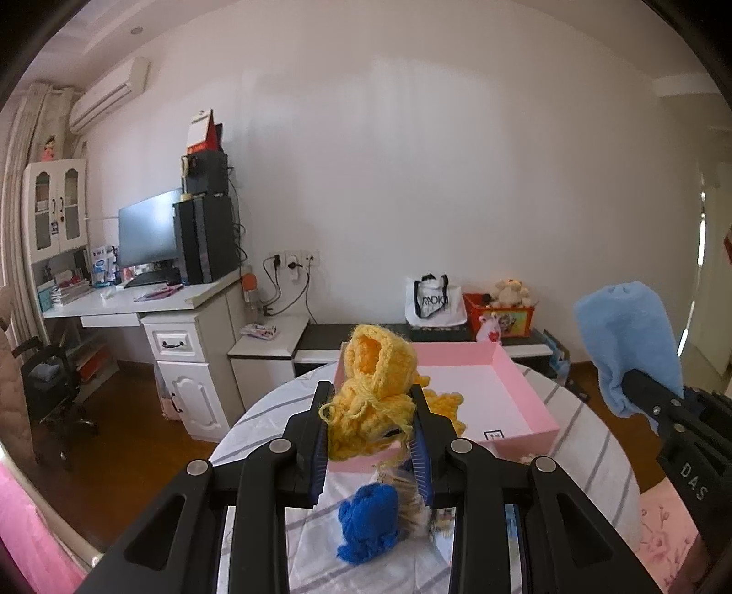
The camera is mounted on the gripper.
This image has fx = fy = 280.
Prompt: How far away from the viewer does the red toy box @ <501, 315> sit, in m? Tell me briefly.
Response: 1.40 meters.

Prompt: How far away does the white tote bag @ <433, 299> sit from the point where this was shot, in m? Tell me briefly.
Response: Maybe 1.47 meters.

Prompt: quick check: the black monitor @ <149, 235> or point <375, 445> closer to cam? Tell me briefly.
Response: The closer one is point <375, 445>.

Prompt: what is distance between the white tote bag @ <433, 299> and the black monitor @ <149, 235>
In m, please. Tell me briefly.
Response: About 1.74 meters.

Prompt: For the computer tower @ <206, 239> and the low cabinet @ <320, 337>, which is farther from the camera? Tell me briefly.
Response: That would be the low cabinet.

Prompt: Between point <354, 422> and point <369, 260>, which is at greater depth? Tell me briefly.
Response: Point <369, 260> is deeper.

